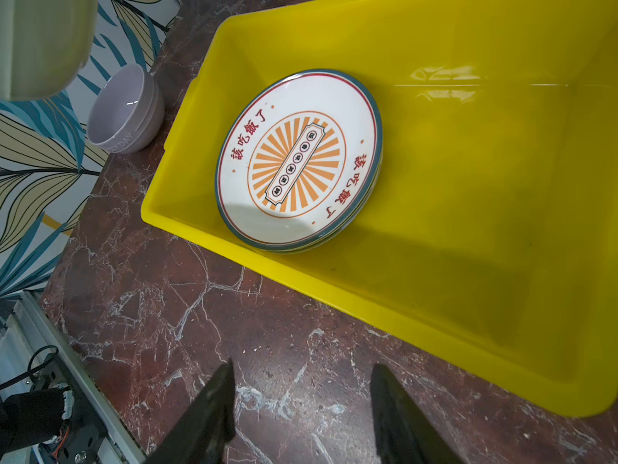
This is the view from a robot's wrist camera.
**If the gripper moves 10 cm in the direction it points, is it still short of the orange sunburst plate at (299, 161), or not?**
Yes

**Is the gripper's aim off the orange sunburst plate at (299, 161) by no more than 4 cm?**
Yes

